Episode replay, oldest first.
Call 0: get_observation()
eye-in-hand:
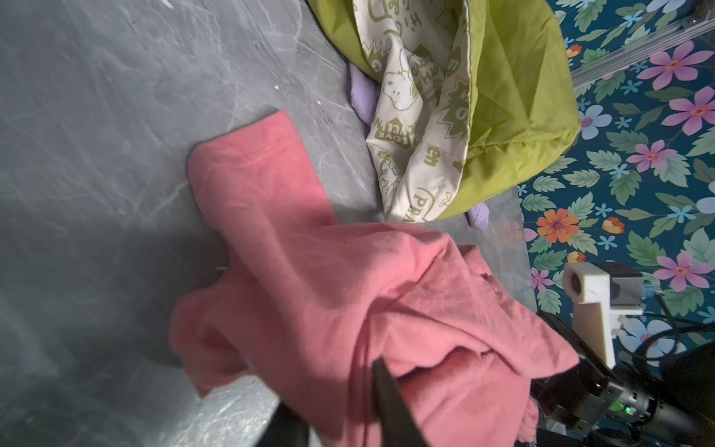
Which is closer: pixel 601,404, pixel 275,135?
That would be pixel 275,135.
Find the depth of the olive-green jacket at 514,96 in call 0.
Roughly 22.0 centimetres from the viewpoint.
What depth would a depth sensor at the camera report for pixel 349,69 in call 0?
Close to 24.6 centimetres.
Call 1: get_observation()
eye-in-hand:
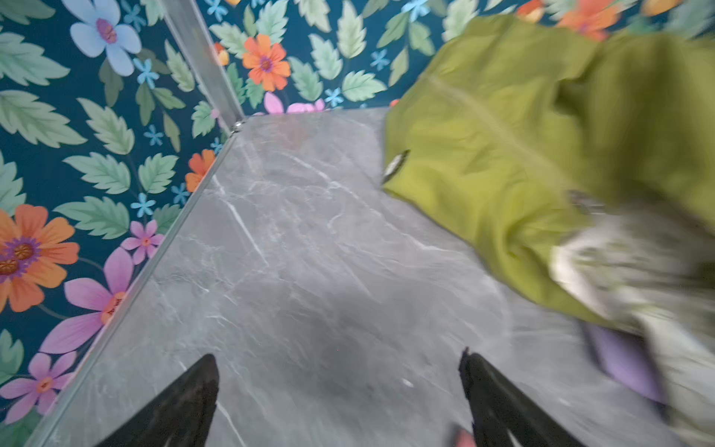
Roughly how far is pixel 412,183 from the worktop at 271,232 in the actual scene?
Somewhere around 17.7 centimetres.
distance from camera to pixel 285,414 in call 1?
Approximately 19.7 centimetres.
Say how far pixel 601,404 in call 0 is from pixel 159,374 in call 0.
Roughly 33.3 centimetres.
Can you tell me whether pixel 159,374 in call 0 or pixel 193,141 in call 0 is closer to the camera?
Pixel 159,374 in call 0, by the look of it.
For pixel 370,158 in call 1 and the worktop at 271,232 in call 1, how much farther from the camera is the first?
Approximately 5.5 centimetres.
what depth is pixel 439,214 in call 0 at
About 22.1 centimetres.
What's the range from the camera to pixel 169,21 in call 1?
Around 39.9 centimetres.
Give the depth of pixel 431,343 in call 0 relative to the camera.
I'd estimate 10.7 centimetres.
